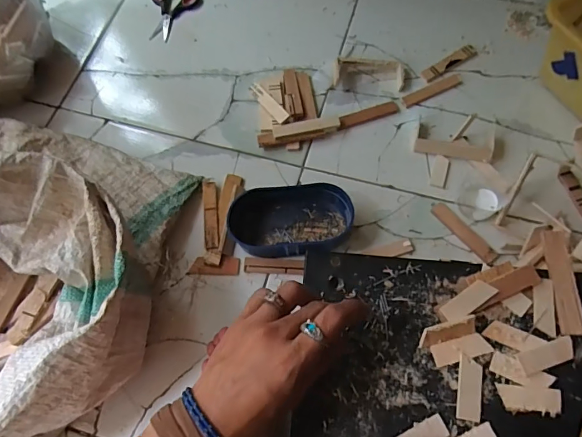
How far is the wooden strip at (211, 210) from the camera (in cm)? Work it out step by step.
Opposite edges: (209, 180), (211, 250)
Actual size ~ 9.6 cm
Size in pixels = sqrt((211 - 209)**2 + (250 - 180)**2) = 70 px
Focal length ~ 420 px
Depth = focal length * actual size / size in pixels = 420 * 9.6 / 70 = 57.6 cm
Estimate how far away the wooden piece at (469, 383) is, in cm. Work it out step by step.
Opposite edges: (471, 358), (468, 421)
Actual size ~ 5.4 cm
Size in pixels = sqrt((471 - 468)**2 + (421 - 358)**2) = 63 px
Depth = focal length * actual size / size in pixels = 420 * 5.4 / 63 = 36.0 cm
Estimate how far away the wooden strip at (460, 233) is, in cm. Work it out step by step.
Opposite edges: (434, 204), (494, 261)
Actual size ~ 10.8 cm
Size in pixels = sqrt((494 - 434)**2 + (261 - 204)**2) = 83 px
Depth = focal length * actual size / size in pixels = 420 * 10.8 / 83 = 54.7 cm
